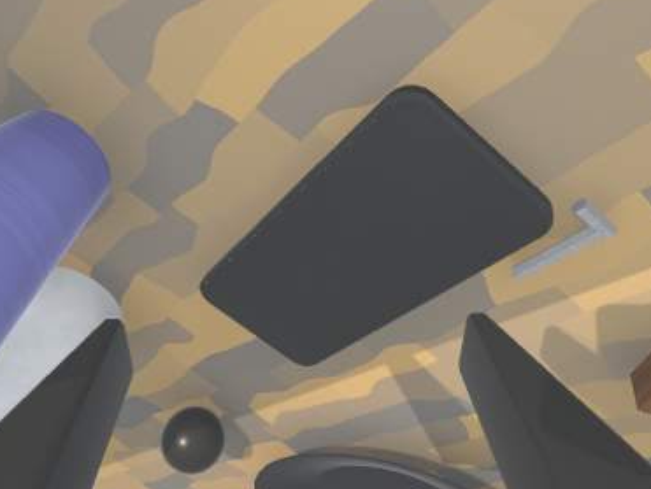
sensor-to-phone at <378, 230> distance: 21.2 cm.
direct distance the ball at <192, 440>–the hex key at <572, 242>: 25.4 cm.
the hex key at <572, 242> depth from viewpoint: 19.7 cm.
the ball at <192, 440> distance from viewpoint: 33.2 cm.
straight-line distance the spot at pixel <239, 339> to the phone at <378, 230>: 12.8 cm.
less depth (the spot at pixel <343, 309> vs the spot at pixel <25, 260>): The spot at pixel <25, 260>.
